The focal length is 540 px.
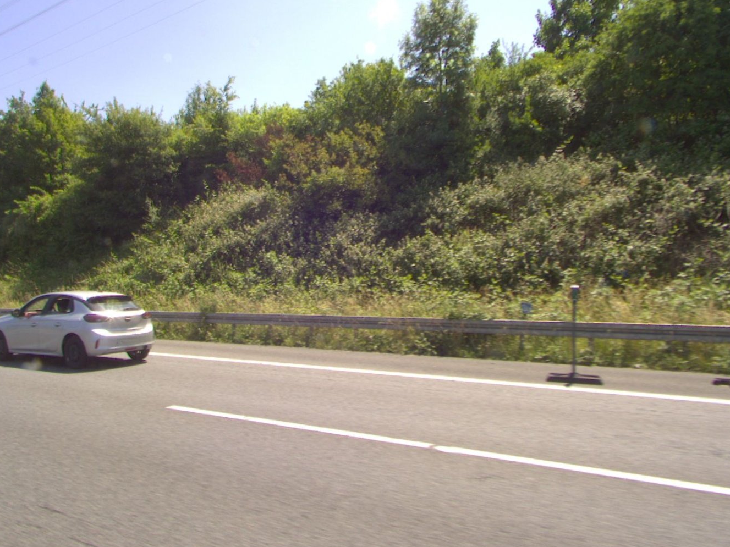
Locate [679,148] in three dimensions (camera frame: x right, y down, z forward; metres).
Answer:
(10.00, -3.87, 18.78)

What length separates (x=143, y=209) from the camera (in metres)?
27.7

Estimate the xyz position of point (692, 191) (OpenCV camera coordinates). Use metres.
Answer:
(8.73, -2.11, 15.71)

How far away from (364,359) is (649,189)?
10.5 m

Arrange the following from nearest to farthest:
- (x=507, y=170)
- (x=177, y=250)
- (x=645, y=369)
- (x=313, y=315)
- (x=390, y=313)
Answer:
(x=645, y=369), (x=390, y=313), (x=313, y=315), (x=507, y=170), (x=177, y=250)

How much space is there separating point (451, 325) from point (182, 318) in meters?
8.41

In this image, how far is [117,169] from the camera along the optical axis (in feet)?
89.8

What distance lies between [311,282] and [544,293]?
24.8 ft

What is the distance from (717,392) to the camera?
8.45 m

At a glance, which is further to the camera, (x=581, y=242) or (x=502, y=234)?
(x=502, y=234)

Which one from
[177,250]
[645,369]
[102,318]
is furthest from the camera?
[177,250]

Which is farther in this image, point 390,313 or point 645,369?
point 390,313

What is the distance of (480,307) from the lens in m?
12.6

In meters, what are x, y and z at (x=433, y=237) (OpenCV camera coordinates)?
(2.22, -1.13, 18.34)

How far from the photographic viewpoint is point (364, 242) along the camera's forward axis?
18.7 m

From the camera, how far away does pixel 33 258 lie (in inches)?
1151

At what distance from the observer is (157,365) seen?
1021 centimetres

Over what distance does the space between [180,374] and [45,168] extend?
29.6m

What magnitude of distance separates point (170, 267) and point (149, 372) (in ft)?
42.0

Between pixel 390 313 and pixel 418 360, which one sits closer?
pixel 418 360

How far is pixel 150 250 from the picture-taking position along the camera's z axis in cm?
2411

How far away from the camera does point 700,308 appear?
1176 cm

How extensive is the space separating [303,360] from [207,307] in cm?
581
